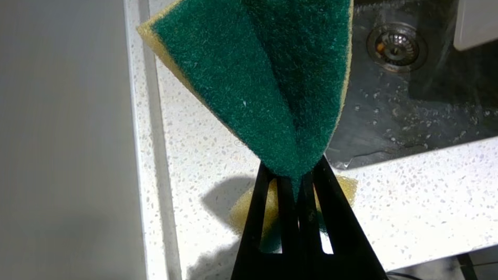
Quick check: the drain at <396, 44> wider than 0.06 metres?
Yes
Can you tell how far the drain at <396, 44> is from the camera?
0.67 metres
